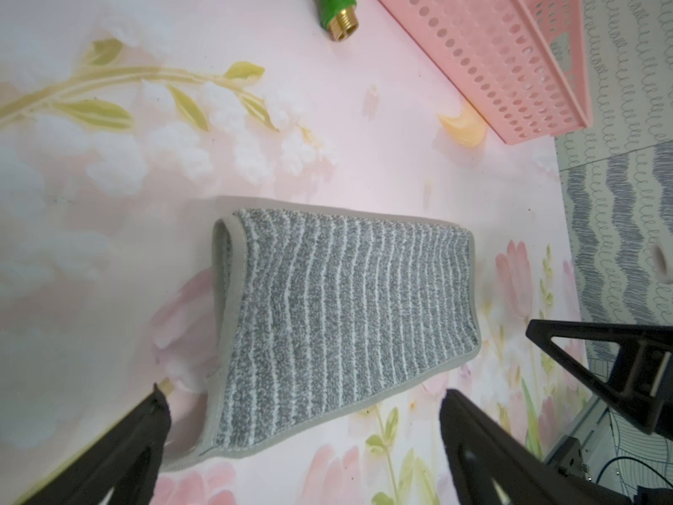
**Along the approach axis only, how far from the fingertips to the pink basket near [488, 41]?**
Approximately 0.269 m

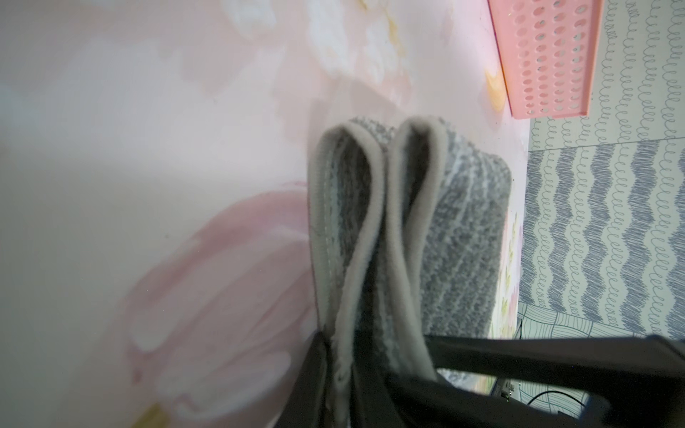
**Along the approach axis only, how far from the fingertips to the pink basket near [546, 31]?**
Approximately 0.238 m

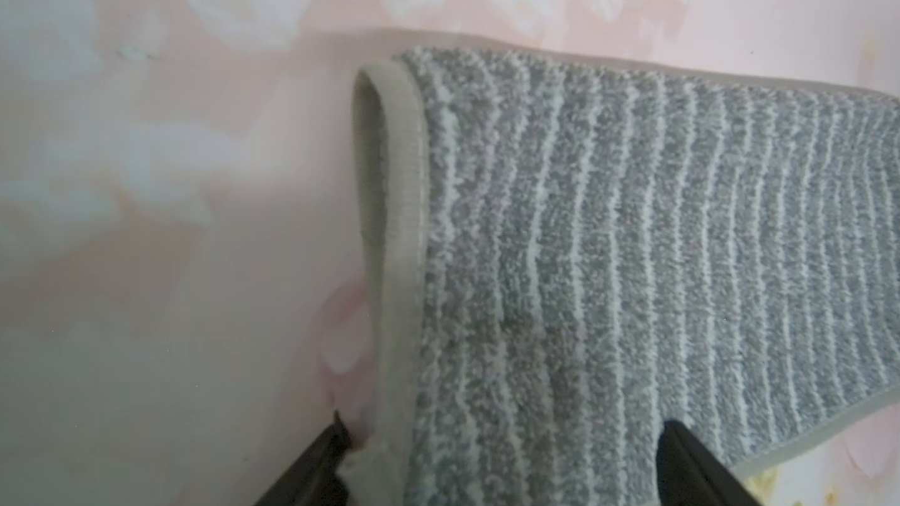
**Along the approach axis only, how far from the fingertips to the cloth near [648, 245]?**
Approximately 0.045 m

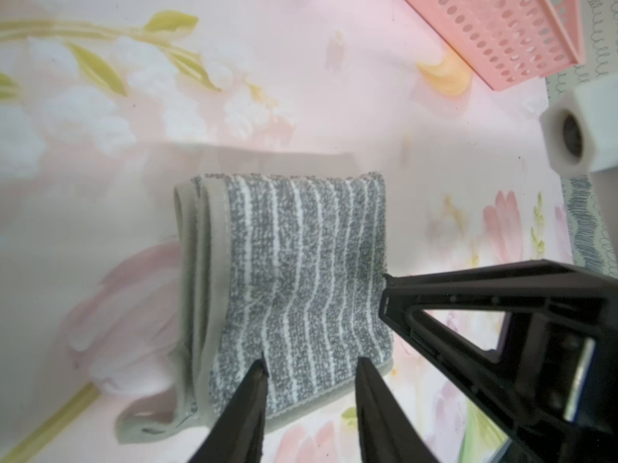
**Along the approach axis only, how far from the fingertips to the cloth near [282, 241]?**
Approximately 0.042 m

